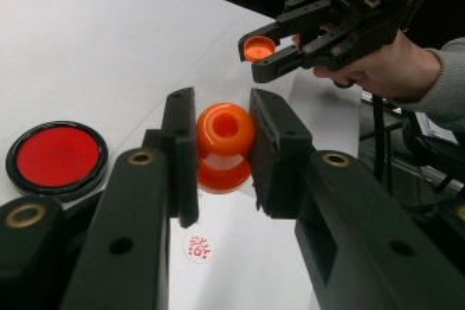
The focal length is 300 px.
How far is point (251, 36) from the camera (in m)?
0.262
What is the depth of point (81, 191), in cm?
20.9
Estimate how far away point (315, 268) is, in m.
0.070
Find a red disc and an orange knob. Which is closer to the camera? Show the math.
Red disc: pixel (58, 153), depth ≈ 22.1 cm
Orange knob: pixel (224, 123), depth ≈ 9.8 cm
Comparison: 9.8 < 22.1
Closer to the camera: orange knob
